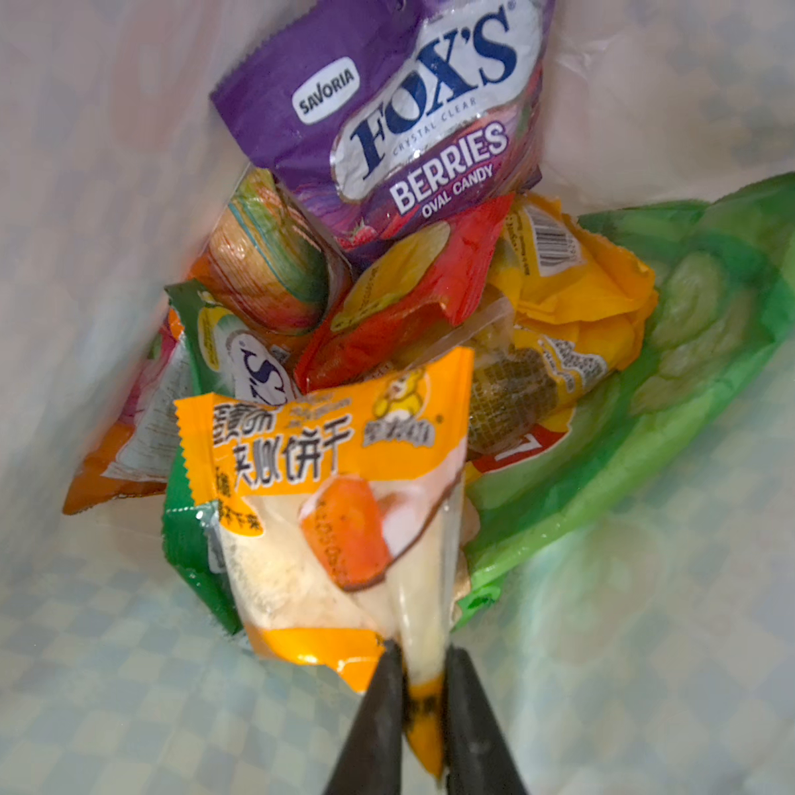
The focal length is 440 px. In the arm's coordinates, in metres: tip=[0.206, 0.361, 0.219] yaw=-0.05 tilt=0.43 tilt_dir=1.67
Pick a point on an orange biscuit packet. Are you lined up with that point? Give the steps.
Orange biscuit packet: pixel (336, 481)
Where the gripper would land: (416, 676)
Gap right in the image ~ -0.017 m
Gap up in the image ~ 0.038 m
Image right, in the arm's axes = (cos(yaw), sin(yaw)) = (cos(-0.05), sin(-0.05)) = (0.999, -0.050)
Image up, in the arm's axes = (-sin(yaw), cos(yaw)) = (0.050, 0.999)
Move = gap right * image right + gap up * image up = -0.017 * (0.999, -0.050) + 0.038 * (0.050, 0.999) = (-0.015, 0.039) m
Target = tip + move = (0.206, 0.361) + (-0.015, 0.039) = (0.191, 0.400) m
Distance to move = sqrt((-0.015)**2 + 0.039**2) = 0.042 m
Lined up (within 0.02 m)? 0.042 >= 0.02, so no
